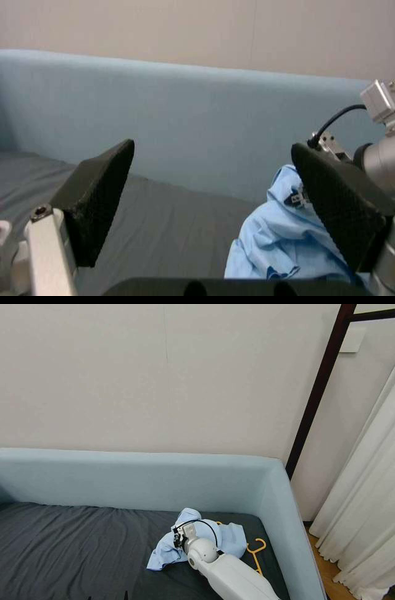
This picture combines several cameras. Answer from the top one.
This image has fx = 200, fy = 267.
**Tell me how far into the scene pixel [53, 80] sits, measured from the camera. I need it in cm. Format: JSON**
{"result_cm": 61.1}

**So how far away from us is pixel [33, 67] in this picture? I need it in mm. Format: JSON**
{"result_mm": 607}

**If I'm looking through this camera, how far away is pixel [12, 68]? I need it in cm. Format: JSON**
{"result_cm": 62.4}

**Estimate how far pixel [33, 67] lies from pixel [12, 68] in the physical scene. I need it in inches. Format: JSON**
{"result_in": 3.2}

